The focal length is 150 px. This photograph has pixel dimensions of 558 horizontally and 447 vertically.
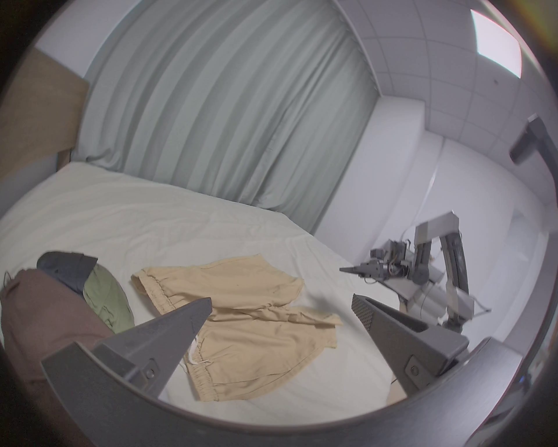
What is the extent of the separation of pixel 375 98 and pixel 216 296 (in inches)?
122.81

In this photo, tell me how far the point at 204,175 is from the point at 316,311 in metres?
1.157

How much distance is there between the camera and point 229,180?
1236 millimetres

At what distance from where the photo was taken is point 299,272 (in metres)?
0.654

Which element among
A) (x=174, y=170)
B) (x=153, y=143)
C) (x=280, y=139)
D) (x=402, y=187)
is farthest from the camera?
(x=402, y=187)

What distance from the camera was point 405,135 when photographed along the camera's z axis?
60.96 inches

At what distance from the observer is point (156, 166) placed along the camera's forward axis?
80.3 centimetres

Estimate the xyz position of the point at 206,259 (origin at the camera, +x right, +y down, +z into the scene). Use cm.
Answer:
(-23.5, 11.4, 45.1)

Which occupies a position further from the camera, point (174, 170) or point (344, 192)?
point (344, 192)

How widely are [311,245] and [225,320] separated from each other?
935 mm

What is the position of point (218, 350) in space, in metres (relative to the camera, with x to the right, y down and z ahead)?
(-0.113, 0.235, 0.217)

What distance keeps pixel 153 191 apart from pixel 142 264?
595mm

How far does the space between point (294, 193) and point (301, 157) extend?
42.7cm

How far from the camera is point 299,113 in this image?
47.40 inches

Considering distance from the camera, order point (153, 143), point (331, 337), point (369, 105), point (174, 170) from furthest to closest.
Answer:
point (369, 105)
point (174, 170)
point (153, 143)
point (331, 337)

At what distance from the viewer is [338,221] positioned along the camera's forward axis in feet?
7.007

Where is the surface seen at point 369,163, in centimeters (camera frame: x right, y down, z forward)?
(131.0, -86.4, 188.1)

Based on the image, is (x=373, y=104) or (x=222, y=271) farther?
(x=373, y=104)

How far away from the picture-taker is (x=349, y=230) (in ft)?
6.717

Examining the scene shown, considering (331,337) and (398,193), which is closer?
(331,337)

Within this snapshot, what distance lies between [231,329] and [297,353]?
0.532 ft

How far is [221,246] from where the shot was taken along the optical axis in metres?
0.567

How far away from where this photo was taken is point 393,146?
1664 mm
